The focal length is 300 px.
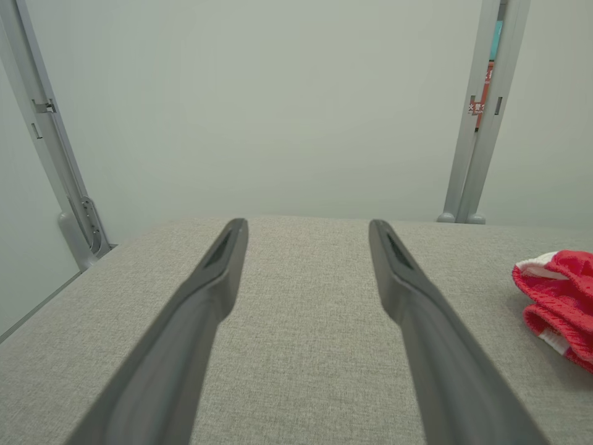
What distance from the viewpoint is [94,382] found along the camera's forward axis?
8.93 inches

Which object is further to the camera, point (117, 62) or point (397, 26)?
point (117, 62)

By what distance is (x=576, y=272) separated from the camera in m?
0.233

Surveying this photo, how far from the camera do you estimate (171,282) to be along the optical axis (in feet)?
1.056

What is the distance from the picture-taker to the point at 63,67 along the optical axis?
0.679m

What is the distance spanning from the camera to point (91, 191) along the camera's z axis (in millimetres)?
853

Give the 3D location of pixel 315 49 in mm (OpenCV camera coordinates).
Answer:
(38, -346, 587)

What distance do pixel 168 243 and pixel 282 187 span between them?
15.26 inches

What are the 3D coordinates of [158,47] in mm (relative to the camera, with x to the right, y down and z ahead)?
(-297, -376, 631)

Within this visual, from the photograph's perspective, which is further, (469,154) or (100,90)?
(100,90)

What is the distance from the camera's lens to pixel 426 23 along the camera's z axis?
53.5 centimetres

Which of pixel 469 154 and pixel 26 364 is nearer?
pixel 26 364

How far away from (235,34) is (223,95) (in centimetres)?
12.4

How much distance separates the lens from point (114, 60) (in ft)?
2.158

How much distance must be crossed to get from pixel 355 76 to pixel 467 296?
1.604ft

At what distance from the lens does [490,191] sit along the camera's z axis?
66.6 cm

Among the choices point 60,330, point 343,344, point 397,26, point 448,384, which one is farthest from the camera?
point 397,26

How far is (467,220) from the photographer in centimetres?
70.2

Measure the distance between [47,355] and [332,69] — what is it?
61.8 cm

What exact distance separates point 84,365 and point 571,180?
87.9 centimetres

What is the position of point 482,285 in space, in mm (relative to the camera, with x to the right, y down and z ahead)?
(179, 61, 288)

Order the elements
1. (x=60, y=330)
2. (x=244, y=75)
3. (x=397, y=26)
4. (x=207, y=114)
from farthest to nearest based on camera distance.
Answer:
(x=207, y=114) → (x=244, y=75) → (x=397, y=26) → (x=60, y=330)

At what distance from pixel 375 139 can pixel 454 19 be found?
0.257 metres
